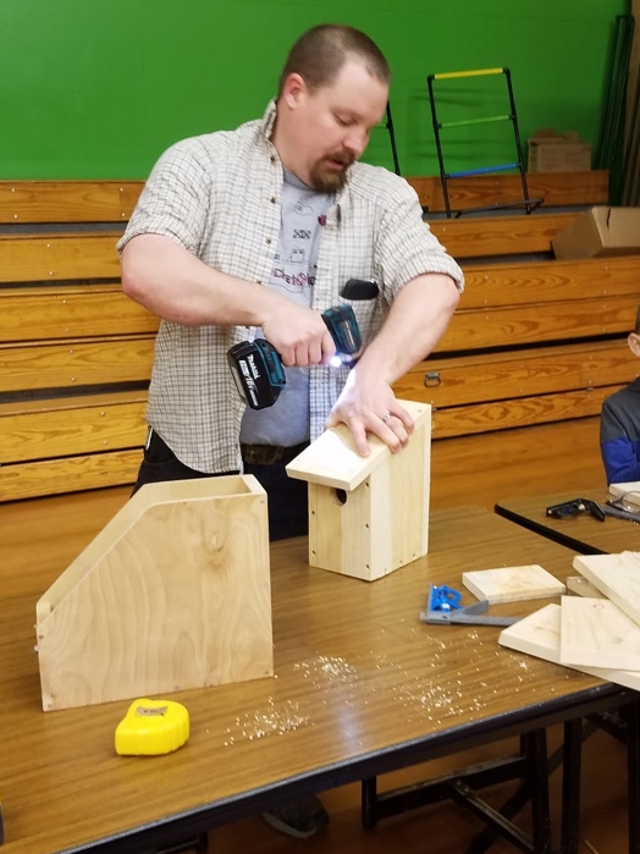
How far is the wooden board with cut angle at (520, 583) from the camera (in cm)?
152.4
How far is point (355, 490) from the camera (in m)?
1.617
